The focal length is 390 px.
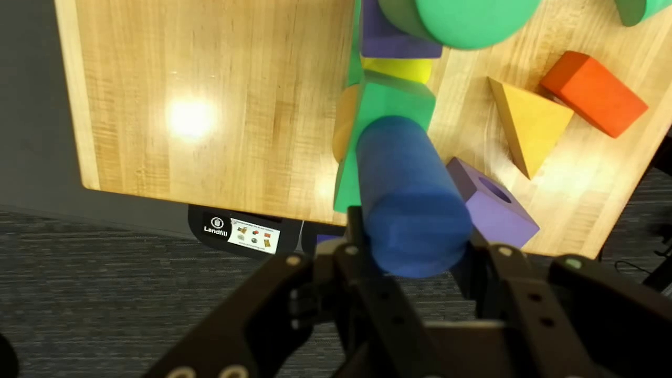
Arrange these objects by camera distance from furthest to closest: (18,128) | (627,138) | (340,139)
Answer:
1. (18,128)
2. (627,138)
3. (340,139)

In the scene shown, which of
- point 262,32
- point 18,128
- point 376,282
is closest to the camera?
point 376,282

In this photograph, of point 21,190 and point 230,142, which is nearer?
point 230,142

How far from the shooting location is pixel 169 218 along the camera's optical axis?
1.617m

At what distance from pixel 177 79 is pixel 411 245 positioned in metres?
0.330

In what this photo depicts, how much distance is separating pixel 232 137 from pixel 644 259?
6.330 ft

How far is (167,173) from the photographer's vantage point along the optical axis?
1.393 ft

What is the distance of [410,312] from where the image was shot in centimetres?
8.9

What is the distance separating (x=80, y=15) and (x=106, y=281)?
5.774ft

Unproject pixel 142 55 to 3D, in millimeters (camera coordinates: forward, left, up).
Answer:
(372, 188, 129)

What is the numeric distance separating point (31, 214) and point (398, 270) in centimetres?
200.7

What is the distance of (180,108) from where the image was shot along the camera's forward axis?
0.393 meters

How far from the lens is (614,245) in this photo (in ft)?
5.337

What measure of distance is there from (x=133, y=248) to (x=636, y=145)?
1.799 meters

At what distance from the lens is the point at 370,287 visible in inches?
3.87

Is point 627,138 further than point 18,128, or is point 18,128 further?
point 18,128

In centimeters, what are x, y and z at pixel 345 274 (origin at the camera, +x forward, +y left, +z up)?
(11.0, -0.2, -2.5)

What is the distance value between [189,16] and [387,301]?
0.354 meters

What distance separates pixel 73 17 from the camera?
35.9cm

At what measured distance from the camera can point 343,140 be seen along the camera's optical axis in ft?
0.735

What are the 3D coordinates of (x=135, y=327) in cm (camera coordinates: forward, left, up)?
(192.7, 100.5, -69.1)

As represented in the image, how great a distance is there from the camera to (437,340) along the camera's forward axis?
0.291 feet
